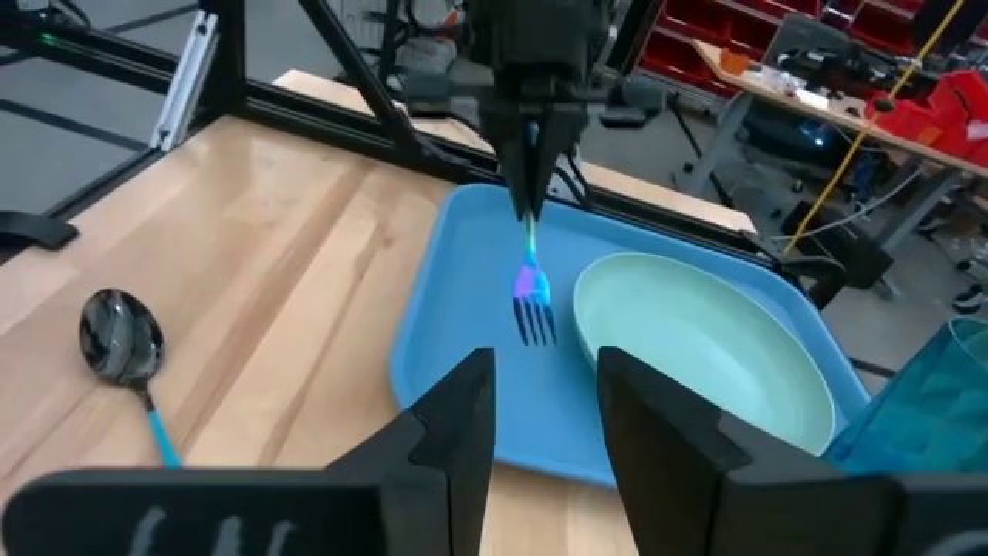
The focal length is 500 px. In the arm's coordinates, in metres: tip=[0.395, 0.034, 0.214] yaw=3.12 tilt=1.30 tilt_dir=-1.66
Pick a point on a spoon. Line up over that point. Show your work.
Spoon: pixel (125, 340)
Going straight down, the gripper lands: below the image
Gap right in the image ≈ -0.189 m
Gap up in the image ≈ 0.134 m
Image right, in the arm's axes = (cos(yaw), sin(yaw)) = (cos(3.12), sin(3.12)) = (-1.000, 0.022)
Image up, in the arm's axes = (-sin(yaw), cos(yaw)) = (-0.022, -1.000)
Move = gap right × image right + gap up × image up = -0.189 × (-1.000, 0.022) + 0.134 × (-0.022, -1.000) = (0.186, -0.138) m
Target = tip + move = (0.395, 0.034) + (0.186, -0.138) = (0.581, -0.104) m
Length of the move = √(0.186² + (-0.138)²) = 0.232 m
Lined up to begin with (within 0.02 m)? 0.232 ≥ 0.02, so no
